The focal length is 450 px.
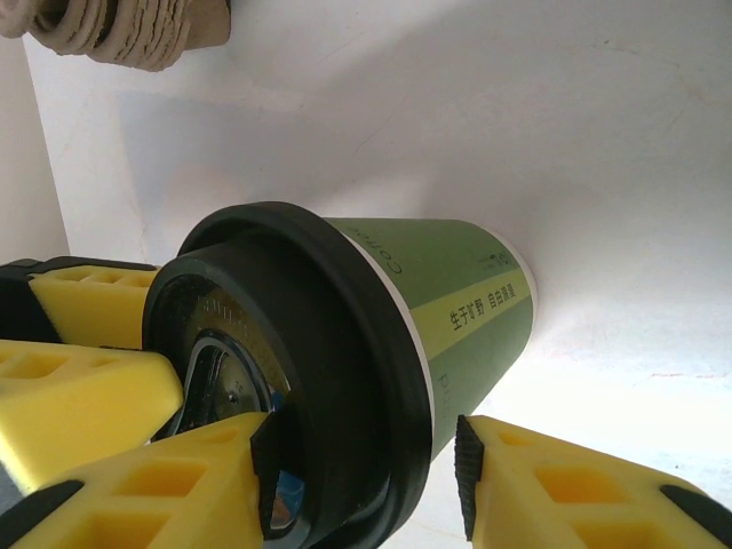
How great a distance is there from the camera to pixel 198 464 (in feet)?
0.23

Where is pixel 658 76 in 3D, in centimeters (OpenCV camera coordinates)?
(9.0, -6.1, 13.6)

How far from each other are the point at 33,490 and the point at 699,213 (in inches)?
7.51

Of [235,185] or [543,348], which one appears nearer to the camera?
[543,348]

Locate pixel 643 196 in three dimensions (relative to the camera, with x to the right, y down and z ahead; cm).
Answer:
(9.0, -2.5, 14.4)

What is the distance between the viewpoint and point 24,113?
22.49 inches

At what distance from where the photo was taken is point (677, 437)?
0.490ft

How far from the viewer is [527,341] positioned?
170mm

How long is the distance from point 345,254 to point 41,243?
628 millimetres

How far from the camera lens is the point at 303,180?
0.24 m

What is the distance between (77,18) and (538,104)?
0.20 meters

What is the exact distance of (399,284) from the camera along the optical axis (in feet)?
0.33

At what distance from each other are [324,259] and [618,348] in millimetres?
120

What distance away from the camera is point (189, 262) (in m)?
0.10

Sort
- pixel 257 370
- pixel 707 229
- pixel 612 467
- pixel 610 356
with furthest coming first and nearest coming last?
pixel 610 356 > pixel 707 229 > pixel 257 370 > pixel 612 467

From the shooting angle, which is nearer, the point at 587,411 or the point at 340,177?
the point at 587,411

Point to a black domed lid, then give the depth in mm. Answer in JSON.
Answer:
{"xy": [331, 342], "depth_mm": 88}

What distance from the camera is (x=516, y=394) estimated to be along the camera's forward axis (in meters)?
0.18
